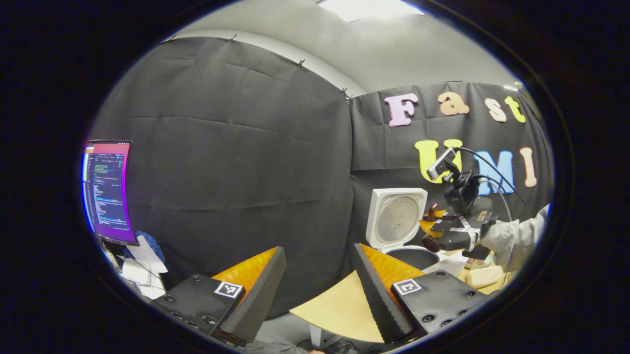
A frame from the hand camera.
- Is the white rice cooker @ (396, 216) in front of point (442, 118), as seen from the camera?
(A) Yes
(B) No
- A
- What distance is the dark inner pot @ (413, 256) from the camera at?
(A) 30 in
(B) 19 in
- B
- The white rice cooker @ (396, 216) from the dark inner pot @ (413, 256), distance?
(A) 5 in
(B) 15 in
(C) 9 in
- C
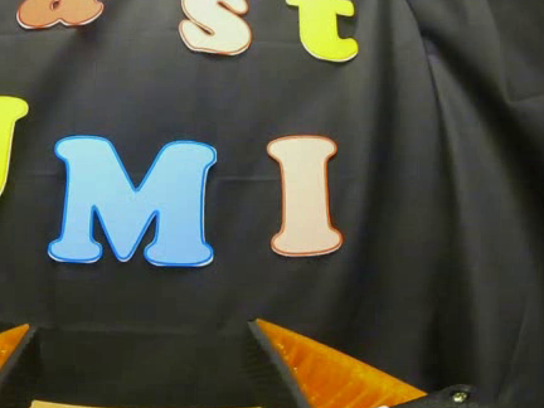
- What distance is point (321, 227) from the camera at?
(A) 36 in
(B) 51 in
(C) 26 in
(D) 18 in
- A
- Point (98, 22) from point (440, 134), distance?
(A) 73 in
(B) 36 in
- B
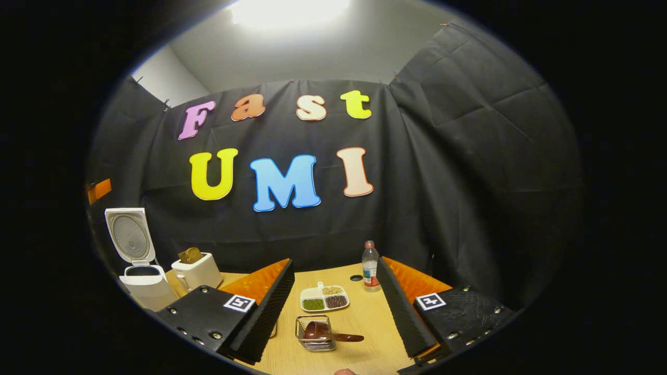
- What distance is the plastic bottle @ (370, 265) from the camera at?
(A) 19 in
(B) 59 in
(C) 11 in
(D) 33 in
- A
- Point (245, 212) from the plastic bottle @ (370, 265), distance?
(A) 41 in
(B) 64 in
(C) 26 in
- C
